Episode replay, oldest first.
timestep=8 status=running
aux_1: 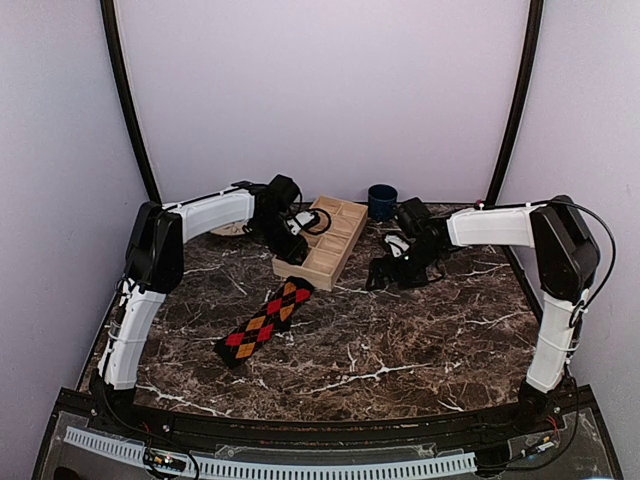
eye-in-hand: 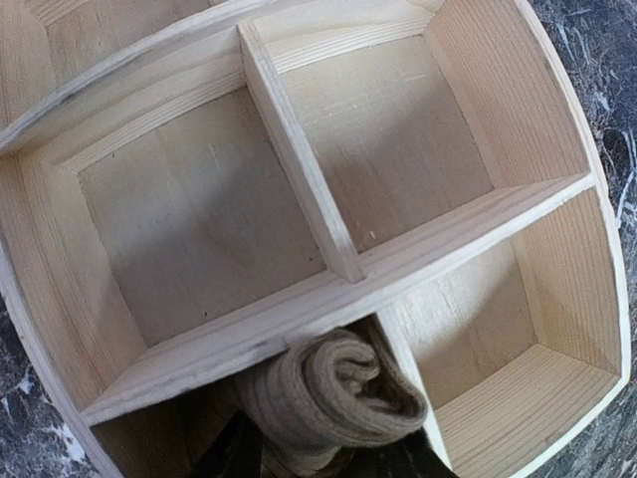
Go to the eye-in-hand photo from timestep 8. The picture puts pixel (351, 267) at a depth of 8.0 cm.
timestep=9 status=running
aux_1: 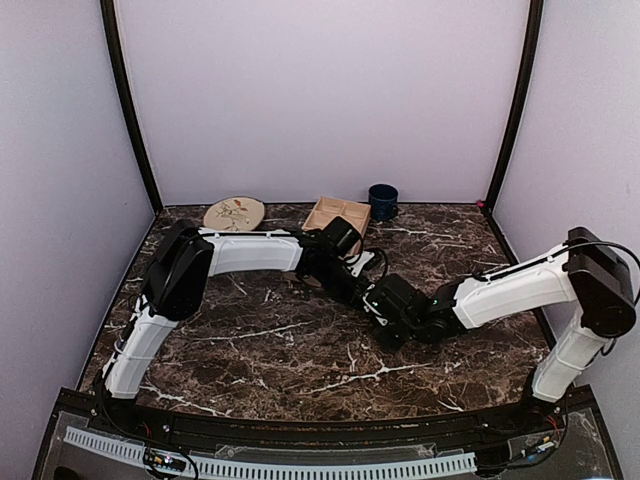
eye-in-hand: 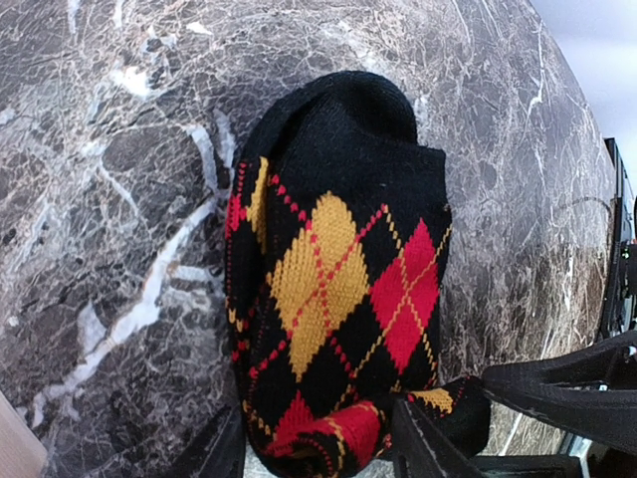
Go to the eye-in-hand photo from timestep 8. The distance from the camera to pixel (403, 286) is 7.0 cm.
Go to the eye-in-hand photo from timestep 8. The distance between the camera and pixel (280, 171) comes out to 11.3 cm.
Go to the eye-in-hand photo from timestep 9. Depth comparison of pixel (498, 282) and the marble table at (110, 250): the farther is pixel (498, 282).
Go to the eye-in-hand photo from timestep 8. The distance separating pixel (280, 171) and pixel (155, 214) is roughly 4.6 cm.
